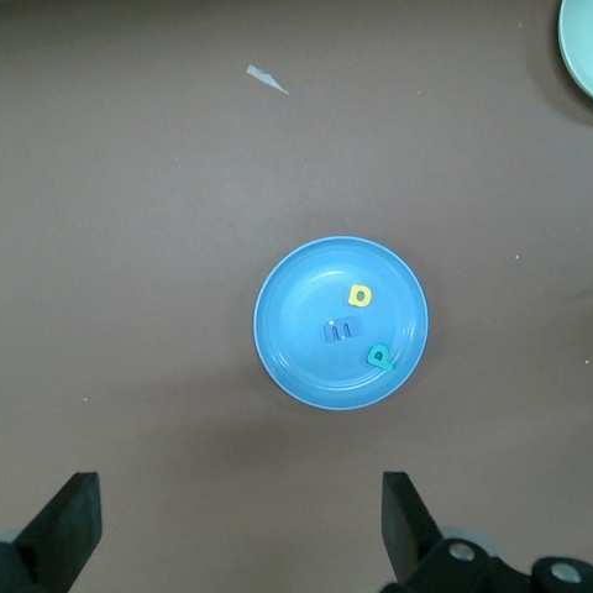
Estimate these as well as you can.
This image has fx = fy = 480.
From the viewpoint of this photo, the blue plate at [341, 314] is 55.5 centimetres away.
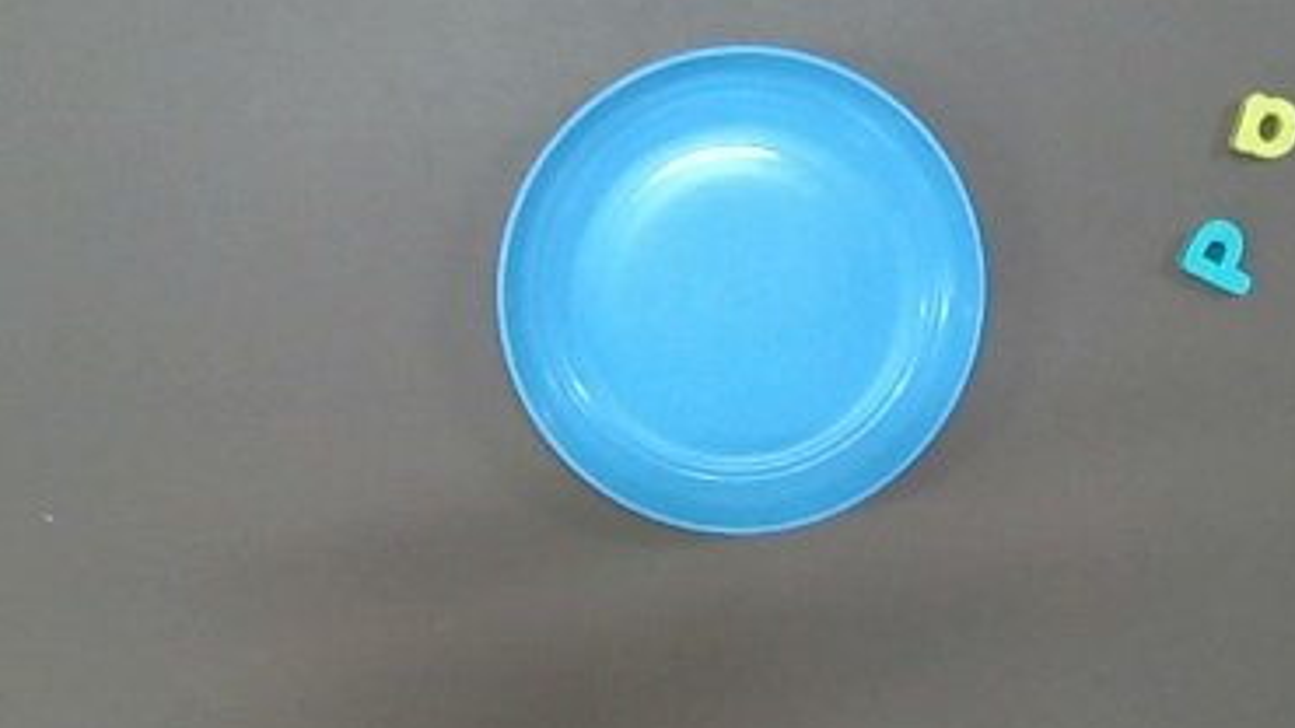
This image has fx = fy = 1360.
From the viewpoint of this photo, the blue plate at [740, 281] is 56.3 centimetres away.
